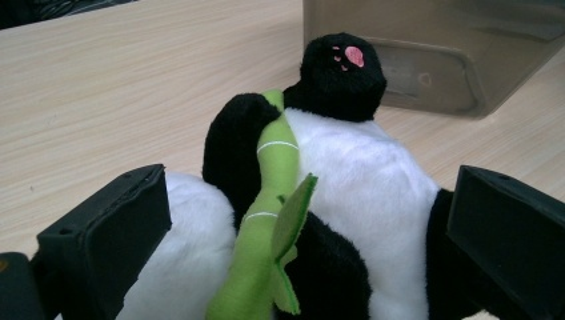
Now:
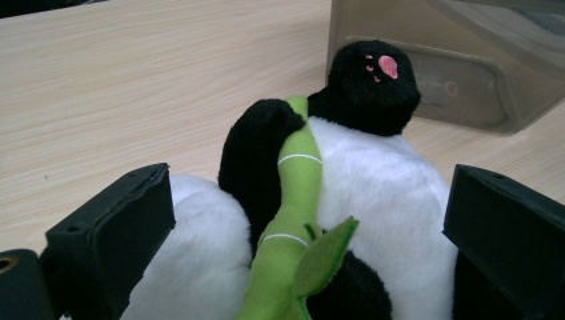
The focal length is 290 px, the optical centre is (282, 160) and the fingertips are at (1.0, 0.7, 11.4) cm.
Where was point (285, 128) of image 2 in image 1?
[262, 119]
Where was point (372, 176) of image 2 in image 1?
[345, 157]
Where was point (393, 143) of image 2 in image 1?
[366, 128]
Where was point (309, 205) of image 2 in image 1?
[287, 186]
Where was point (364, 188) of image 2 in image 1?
[338, 168]
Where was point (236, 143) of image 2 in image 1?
[217, 136]
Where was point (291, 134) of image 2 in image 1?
[267, 124]
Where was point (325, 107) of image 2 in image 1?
[299, 98]
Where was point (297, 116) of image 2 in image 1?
[273, 107]
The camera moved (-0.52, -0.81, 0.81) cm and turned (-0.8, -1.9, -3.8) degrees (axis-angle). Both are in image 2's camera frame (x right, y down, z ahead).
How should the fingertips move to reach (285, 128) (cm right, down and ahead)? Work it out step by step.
Match in image 1: (262, 119)
Lens distortion: small
With the camera's turn undone = (262, 119) rotated by (0.8, 1.9, 3.8) degrees = (275, 114)
Parallax in y = 114 - 128 = -14 px
Pixels from centre = 114 - 160 = -46 px
Depth = (focal length · move down - pixels from centre · move ahead) / parallax = (290 · (-0.81) - (-46) · 0.81) / (-14) = (-234.9 - (-37.26)) / (-14) = -197.64 / (-14) = 14.1 cm
Right of the camera = (x - centre x) · depth / focal length = (285 - 282) · 14.1 / 290 = 0.1 cm
Down from the camera = (y - centre y) · depth / focal length = (128 - 160) · 14.1 / 290 = -1.6 cm
From the fingertips = (right, down, depth) - fingertips = (0.1, -1.6, 14.1) - (1.0, 0.7, 11.4) = (-0.9, -2.3, 2.7) cm
Between the fingers? no
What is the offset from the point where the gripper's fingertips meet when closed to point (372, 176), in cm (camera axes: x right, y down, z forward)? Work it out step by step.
Match in image 1: (345, 157)
Lens distortion: small
With the camera's turn undone = (345, 157) rotated by (0.8, 1.9, 3.8) degrees = (355, 157)
Parallax in y = 157 - 176 = -19 px
Pixels from centre = 157 - 160 = -3 px
Depth = (focal length · move down - pixels from centre · move ahead) / parallax = (290 · (-0.81) - (-3) · 0.81) / (-19) = (-234.9 - (-2.43)) / (-19) = -232.47 / (-19) = 12.2 cm
Right of the camera = (x - centre x) · depth / focal length = (372 - 282) · 12.2 / 290 = 3.8 cm
Down from the camera = (y - centre y) · depth / focal length = (176 - 160) · 12.2 / 290 = 0.7 cm
From the fingertips = (right, down, depth) - fingertips = (3.8, 0.7, 12.2) - (1.0, 0.7, 11.4) = (2.8, 0.0, 0.8) cm
Between the fingers? maybe
